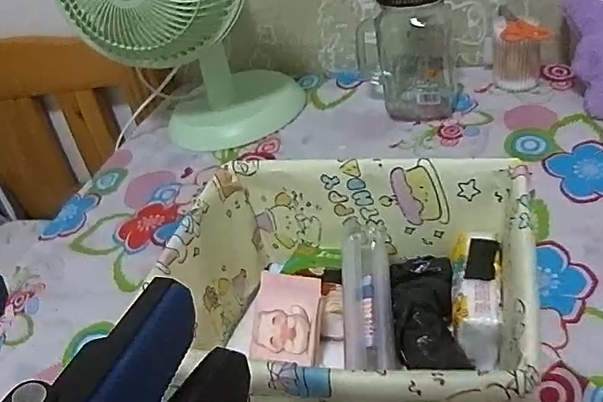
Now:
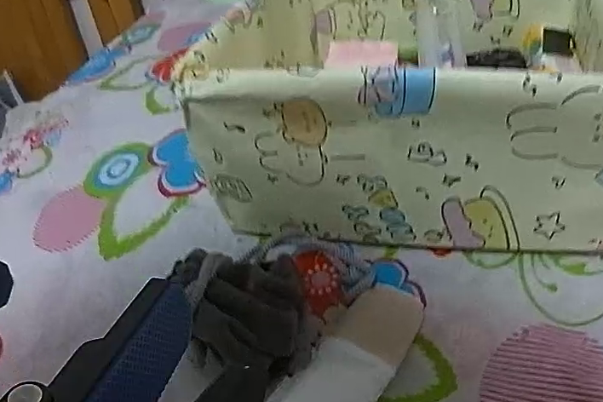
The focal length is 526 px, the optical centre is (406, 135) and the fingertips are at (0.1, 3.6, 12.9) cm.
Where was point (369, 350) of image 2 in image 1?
out of view
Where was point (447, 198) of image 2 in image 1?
out of view
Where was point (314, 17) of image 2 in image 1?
[255, 219]
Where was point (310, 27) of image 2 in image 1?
[251, 229]
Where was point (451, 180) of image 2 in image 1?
out of view
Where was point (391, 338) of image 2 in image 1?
out of view
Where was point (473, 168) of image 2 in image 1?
out of view
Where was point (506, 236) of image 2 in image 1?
out of view
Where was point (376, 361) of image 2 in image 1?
out of view
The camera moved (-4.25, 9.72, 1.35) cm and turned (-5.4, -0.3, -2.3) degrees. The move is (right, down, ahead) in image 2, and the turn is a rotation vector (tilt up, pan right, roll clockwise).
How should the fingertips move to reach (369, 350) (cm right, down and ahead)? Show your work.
Same point in image 1: out of view, so can't triangulate
Estimated depth ≈ 19.1 cm
Right of the camera ≈ -1.5 cm
Down from the camera ≈ 8.3 cm
From the fingertips = (right, down, depth) − fingertips = (-1.5, 8.3, 19.1) − (0.1, 3.6, 12.9) = (-1.6, 4.7, 6.2) cm
Would closing now pinch that exact spot? no
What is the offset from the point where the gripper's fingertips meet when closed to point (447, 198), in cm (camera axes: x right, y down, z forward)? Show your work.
Same point in image 1: out of view, so can't triangulate
Estimated depth ≈ 21.9 cm
Right of the camera = (x − centre x) × depth ÷ focal length = (447 − 406) × 21.9 ÷ 526 = 1.7 cm
Down from the camera = (y − centre y) × depth ÷ focal length = (198 − 135) × 21.9 ÷ 526 = 2.6 cm
From the fingertips = (right, down, depth) − fingertips = (1.7, 2.6, 21.9) − (0.1, 3.6, 12.9) = (1.6, -1.0, 9.0) cm
Would closing now pinch that exact spot? no
